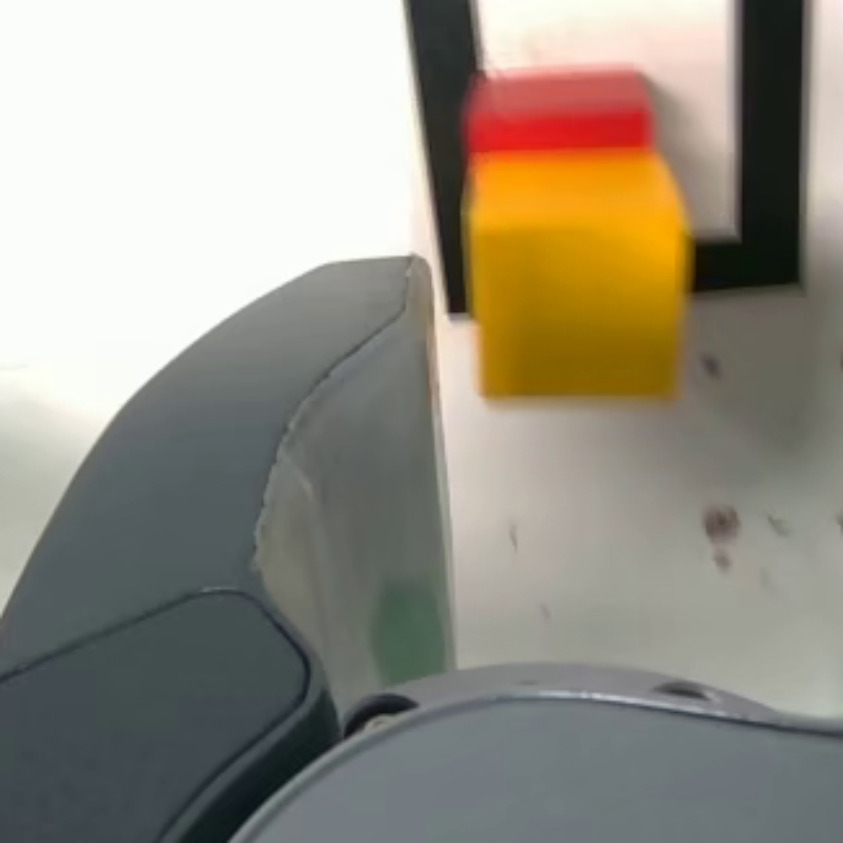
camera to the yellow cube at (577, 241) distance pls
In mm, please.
The camera is 188 mm from the yellow cube at (577, 241).
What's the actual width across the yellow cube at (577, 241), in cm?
Around 4.1 cm across.
